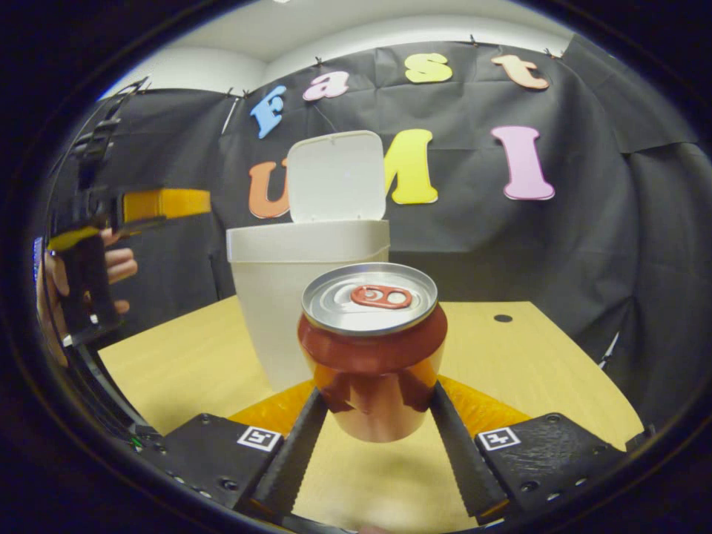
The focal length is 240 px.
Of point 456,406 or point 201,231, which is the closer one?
point 456,406

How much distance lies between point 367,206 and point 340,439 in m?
0.407

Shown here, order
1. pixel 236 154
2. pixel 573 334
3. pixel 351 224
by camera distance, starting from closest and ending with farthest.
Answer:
pixel 351 224
pixel 573 334
pixel 236 154

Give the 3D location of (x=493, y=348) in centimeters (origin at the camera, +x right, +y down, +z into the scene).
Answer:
(27.7, 19.0, 39.4)

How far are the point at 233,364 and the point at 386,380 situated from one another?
17.80 inches

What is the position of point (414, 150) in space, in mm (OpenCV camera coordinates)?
(177, -431, 659)

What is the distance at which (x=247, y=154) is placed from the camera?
954 mm

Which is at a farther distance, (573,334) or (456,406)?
(573,334)

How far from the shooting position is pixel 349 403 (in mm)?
90

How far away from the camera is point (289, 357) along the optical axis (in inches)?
10.82

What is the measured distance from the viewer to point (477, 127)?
55.7 centimetres

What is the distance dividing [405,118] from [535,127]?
444mm

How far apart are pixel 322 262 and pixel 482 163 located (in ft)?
2.067

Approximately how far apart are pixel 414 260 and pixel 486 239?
0.236 meters

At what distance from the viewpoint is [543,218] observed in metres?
0.512

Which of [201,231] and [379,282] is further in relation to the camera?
[201,231]

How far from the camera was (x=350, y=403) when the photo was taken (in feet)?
0.295

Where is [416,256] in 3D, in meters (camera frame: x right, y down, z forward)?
(0.185, -0.038, 0.705)

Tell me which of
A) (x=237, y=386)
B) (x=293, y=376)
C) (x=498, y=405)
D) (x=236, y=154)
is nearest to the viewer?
(x=498, y=405)

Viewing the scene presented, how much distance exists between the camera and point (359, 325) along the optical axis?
7.8 centimetres

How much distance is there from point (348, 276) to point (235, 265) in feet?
0.711

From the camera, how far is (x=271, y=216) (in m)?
0.919

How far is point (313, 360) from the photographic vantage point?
3.37 inches
